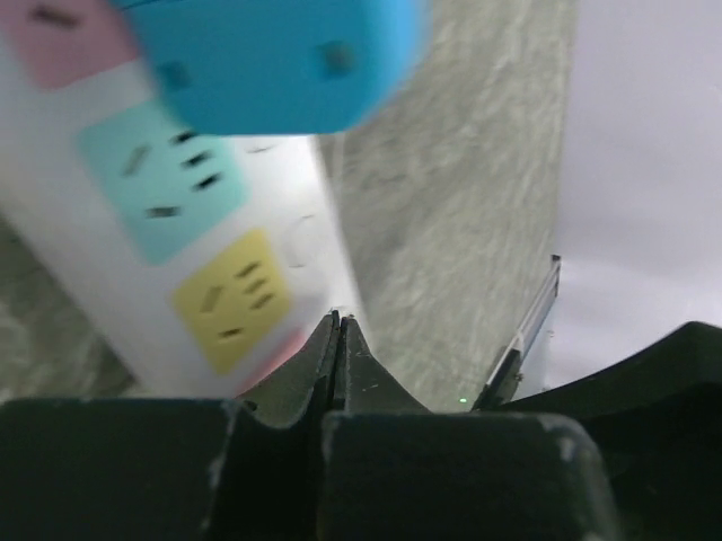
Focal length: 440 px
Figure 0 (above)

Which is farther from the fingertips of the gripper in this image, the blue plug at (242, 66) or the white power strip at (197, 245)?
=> blue plug
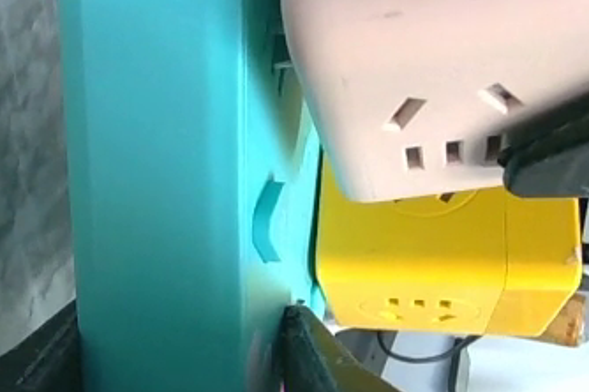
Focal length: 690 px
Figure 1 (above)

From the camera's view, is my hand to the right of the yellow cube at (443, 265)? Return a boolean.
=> False
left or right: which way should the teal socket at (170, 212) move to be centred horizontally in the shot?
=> right
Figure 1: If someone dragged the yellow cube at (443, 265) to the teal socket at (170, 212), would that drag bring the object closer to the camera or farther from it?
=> closer
